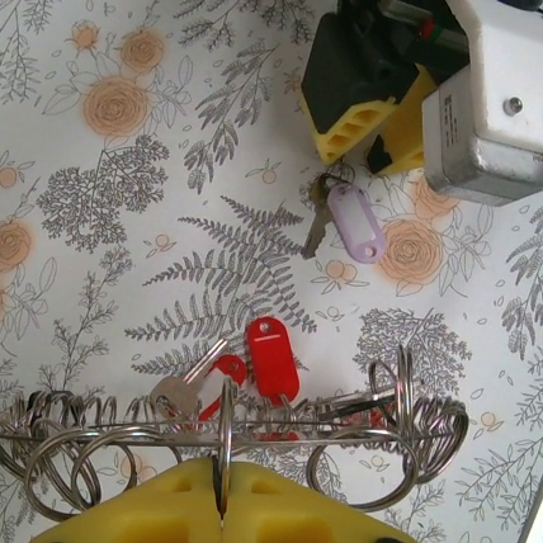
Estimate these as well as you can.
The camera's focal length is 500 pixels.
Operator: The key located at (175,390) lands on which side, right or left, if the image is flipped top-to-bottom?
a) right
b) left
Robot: b
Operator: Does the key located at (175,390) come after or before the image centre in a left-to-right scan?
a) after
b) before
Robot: b
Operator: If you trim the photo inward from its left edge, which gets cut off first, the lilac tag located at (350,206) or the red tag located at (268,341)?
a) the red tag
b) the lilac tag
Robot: a
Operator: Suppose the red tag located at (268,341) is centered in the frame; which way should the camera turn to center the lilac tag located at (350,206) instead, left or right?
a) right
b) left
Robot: a
